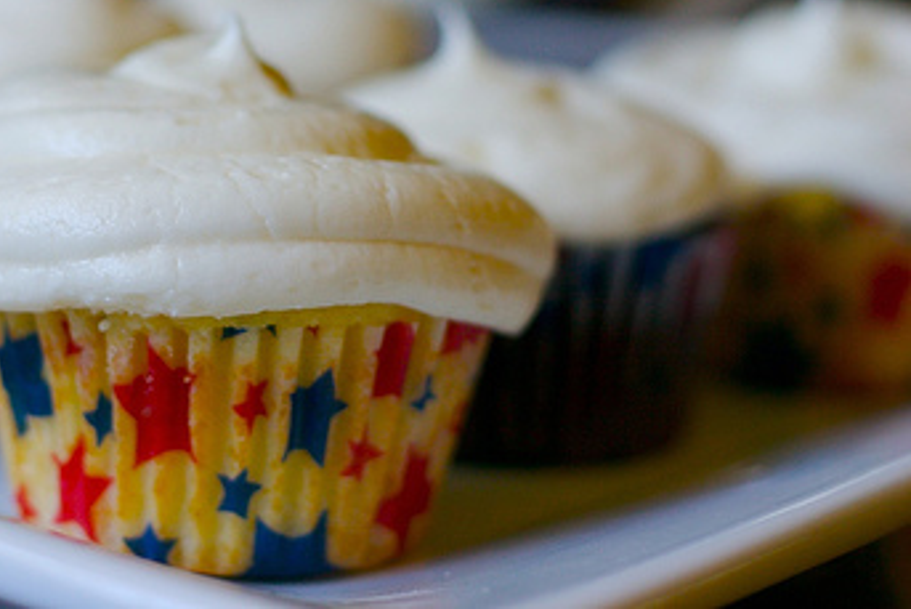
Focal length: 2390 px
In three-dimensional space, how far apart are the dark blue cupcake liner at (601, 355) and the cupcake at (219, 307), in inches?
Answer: 4.2 inches
